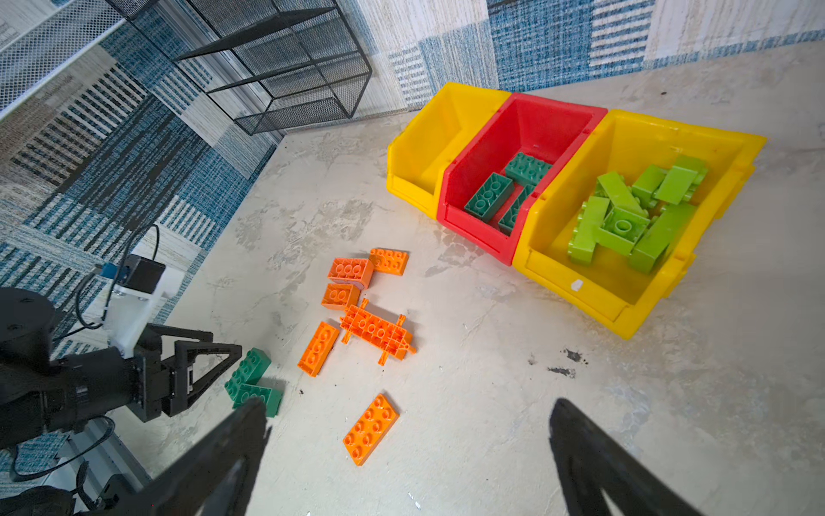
How far must I push the gripper forward so the fingertips line up with the lime bricks at (x=625, y=218)?
=> 203 millimetres
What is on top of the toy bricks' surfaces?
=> The bricks have round raised studs on them.
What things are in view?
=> Toy bricks, plastic bins, a robot arm, a wire rack, a patterned rug
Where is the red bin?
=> The red bin is between two yellow bins.
